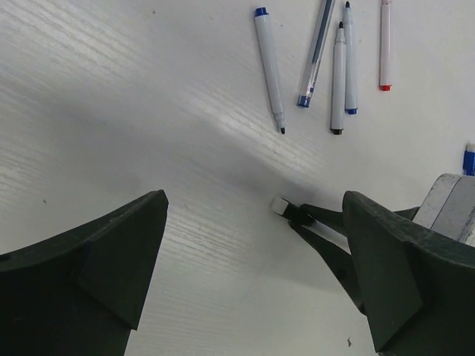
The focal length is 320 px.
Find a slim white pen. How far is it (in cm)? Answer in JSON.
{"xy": [261, 16], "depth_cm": 21.4}
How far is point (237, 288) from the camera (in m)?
0.255
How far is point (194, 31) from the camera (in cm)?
20.0
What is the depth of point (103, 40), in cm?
17.7
